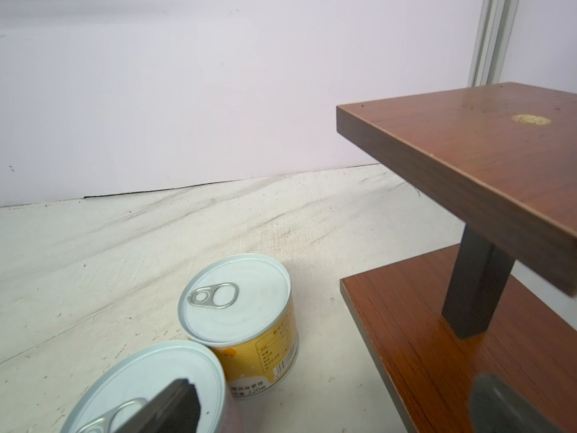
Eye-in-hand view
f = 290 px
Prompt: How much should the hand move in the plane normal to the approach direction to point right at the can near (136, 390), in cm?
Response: In the end effector's frame, pointing the fingers straight at the can near (136, 390) calls for a shift of 10.3 cm to the left and 5.2 cm down.

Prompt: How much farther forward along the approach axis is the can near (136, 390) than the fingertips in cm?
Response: The forward distance from the fingertips along the gripper's pointing direction to the can near (136, 390) is 3.7 cm.

